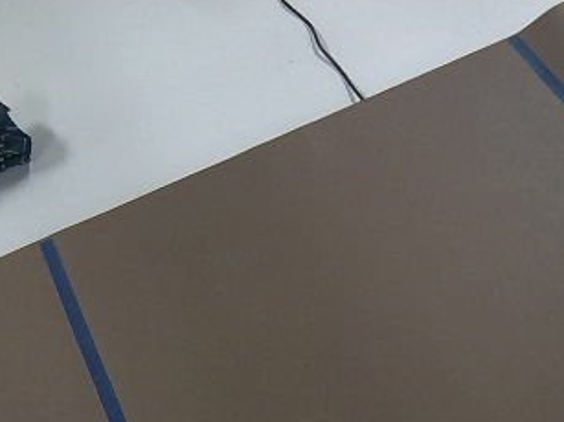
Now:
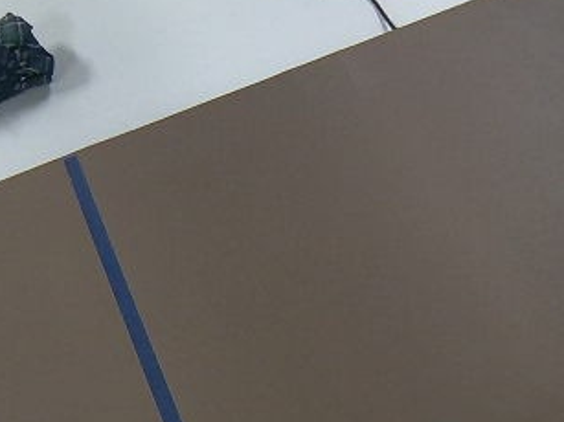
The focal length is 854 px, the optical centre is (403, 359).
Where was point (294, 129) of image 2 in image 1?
[262, 204]
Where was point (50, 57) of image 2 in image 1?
[27, 138]
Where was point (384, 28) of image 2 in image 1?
[352, 99]
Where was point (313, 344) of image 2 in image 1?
[284, 415]
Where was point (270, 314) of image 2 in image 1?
[242, 388]
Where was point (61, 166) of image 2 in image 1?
[39, 249]
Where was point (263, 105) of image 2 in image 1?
[231, 182]
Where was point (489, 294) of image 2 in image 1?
[453, 359]
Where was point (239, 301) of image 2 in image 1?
[212, 376]
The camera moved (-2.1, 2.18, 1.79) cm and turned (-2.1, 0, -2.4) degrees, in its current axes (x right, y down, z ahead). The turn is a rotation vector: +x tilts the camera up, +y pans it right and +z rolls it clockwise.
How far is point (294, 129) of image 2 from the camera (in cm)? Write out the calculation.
Match in image 1: (262, 204)
Lens distortion: small
With the camera's turn undone = (262, 204) rotated by (2.1, 0, 2.4) degrees = (268, 166)
Disparity in y = 166 − 129 = 37 px
Pixels from centre = 166 − 359 = -193 px
Depth = (focal length × move down − pixels from centre × move ahead) / disparity = (854 × 2.18 − (-193) × 1.79) / 37 = (1861.72 − (-345.47)) / 37 = 2207.19 / 37 = 59.7 cm
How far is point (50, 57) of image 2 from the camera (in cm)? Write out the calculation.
Match in image 1: (27, 138)
Lens distortion: small
With the camera's turn undone = (27, 138) rotated by (2.1, 0, 2.4) degrees = (33, 88)
Disparity in y = 88 − 57 = 31 px
Pixels from centre = 88 − 359 = -271 px
Depth = (focal length × move down − pixels from centre × move ahead) / disparity = (854 × 2.18 − (-271) × 1.79) / 31 = (1861.72 − (-485.09)) / 31 = 2346.81 / 31 = 75.7 cm
